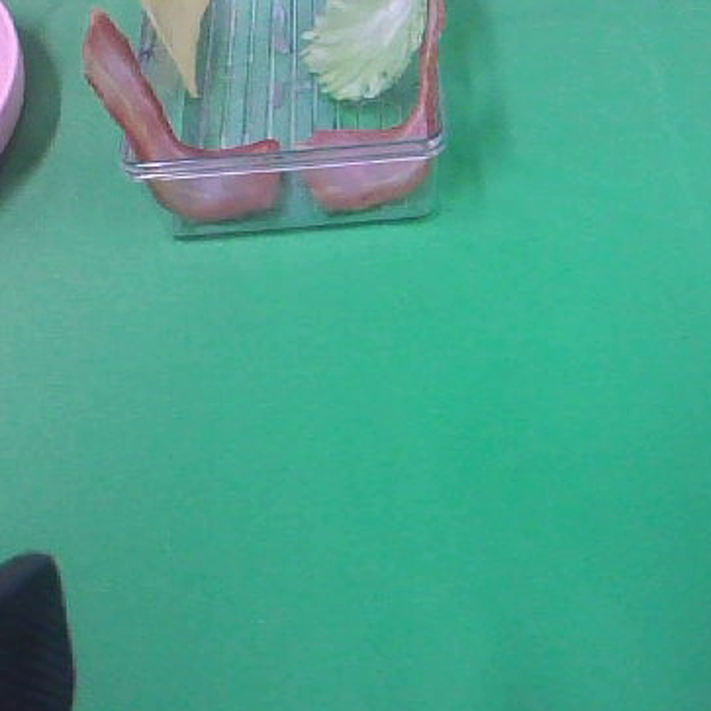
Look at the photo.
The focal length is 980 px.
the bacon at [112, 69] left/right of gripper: left
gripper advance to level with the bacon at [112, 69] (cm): 31
